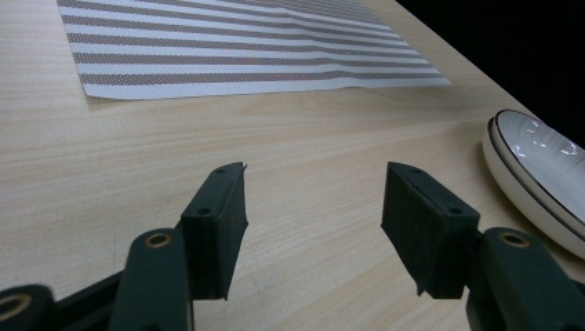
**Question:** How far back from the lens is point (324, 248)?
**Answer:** Approximately 168 millimetres

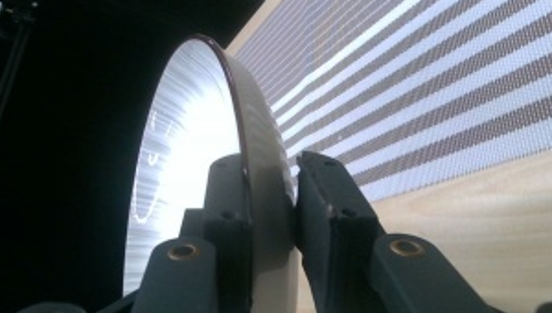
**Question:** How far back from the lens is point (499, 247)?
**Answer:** Approximately 221 millimetres

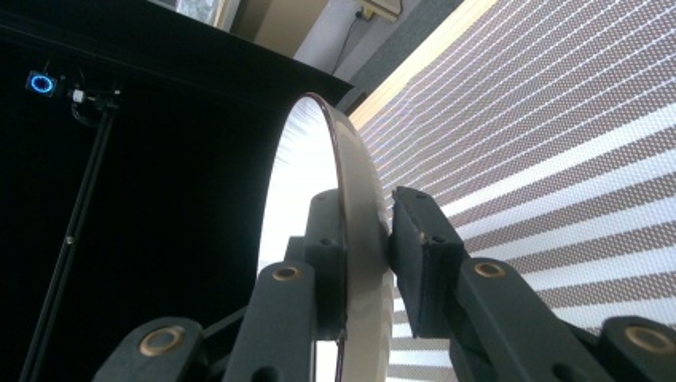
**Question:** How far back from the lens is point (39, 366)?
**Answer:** Approximately 1012 millimetres

